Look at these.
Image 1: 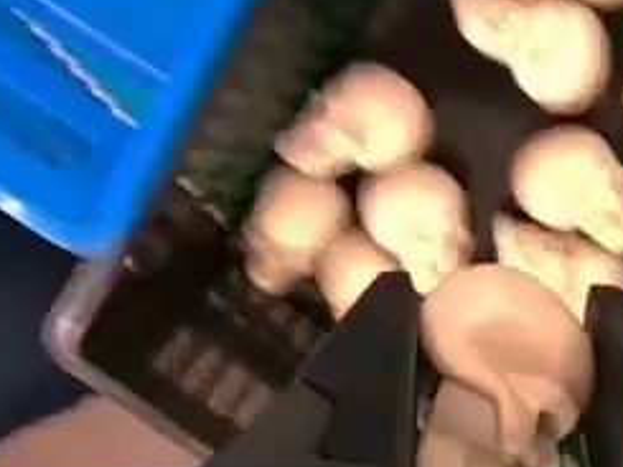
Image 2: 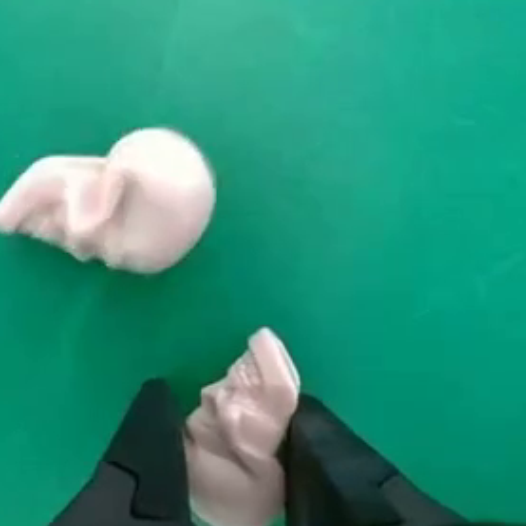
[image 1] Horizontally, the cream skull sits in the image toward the right.
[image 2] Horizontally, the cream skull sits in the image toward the left.
